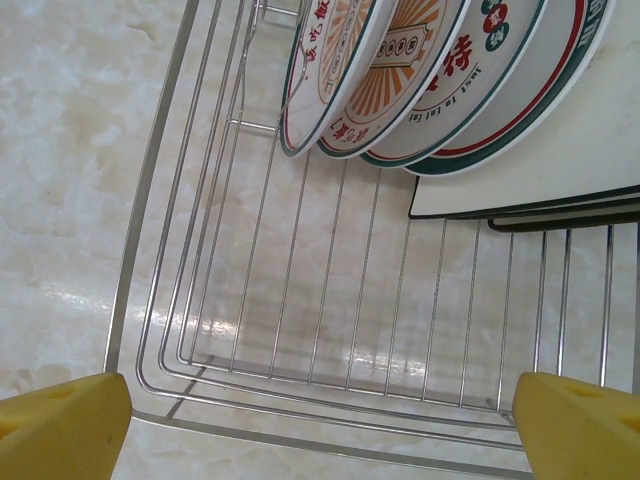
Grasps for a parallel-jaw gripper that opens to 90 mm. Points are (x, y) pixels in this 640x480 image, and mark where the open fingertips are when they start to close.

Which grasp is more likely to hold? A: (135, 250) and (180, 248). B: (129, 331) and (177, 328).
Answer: B

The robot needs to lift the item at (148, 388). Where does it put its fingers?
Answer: [[136, 330], [172, 323]]

